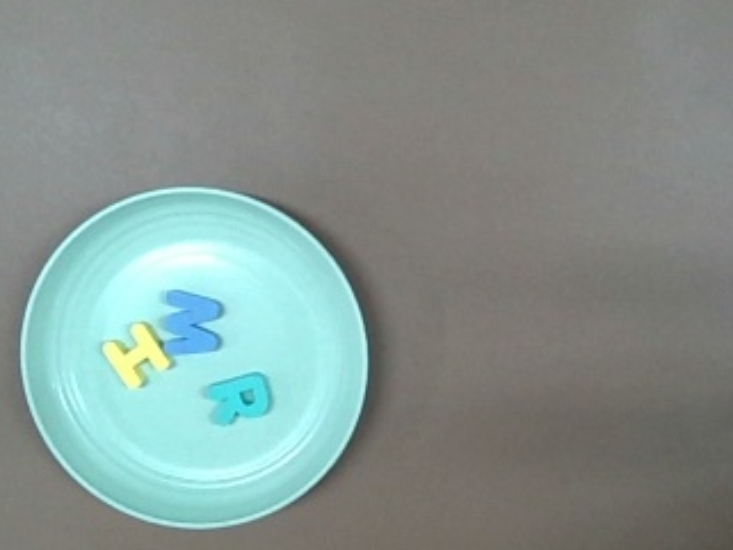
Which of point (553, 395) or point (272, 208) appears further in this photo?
point (553, 395)

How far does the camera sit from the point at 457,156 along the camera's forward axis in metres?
0.52

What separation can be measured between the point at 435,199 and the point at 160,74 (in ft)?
0.57

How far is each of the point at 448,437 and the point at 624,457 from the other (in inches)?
4.32

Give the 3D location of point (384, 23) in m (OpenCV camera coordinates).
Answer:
(0.011, -0.144, 0.516)

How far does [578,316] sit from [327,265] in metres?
0.15

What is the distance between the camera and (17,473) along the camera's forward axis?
53.9 centimetres

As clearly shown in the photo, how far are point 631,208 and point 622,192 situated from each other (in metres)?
0.01

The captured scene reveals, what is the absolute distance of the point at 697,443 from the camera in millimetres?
538

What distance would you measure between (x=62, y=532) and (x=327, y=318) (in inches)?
8.47

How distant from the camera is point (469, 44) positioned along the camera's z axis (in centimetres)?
51.7

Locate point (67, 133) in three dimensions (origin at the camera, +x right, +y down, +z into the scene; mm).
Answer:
(-174, -82, 521)

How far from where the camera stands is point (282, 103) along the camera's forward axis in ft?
1.70

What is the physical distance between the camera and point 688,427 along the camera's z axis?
537mm

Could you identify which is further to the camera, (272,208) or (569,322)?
(569,322)

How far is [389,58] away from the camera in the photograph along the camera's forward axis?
517 mm

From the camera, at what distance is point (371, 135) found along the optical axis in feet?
1.71

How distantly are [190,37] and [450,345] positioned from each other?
0.23 m

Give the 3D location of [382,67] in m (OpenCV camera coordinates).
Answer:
(0.009, -0.119, 0.518)

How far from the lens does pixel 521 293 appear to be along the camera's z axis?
529 millimetres
